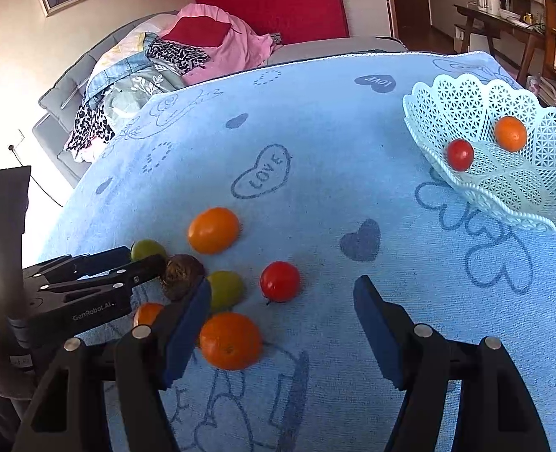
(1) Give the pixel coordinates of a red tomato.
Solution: (459, 154)
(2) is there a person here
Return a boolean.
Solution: False
